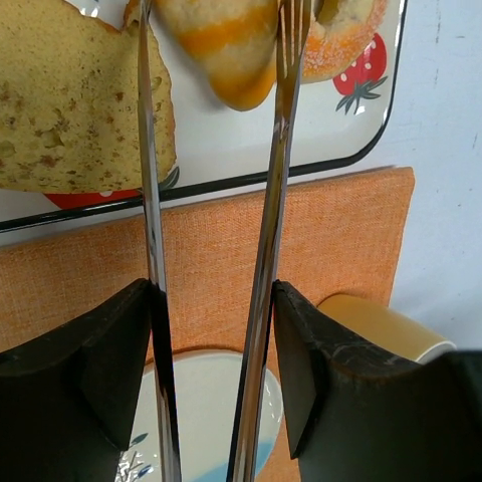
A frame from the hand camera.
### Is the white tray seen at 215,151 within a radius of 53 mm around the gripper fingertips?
no

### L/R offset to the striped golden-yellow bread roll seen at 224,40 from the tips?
right: 4 mm

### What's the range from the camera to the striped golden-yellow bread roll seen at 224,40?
about 188 mm

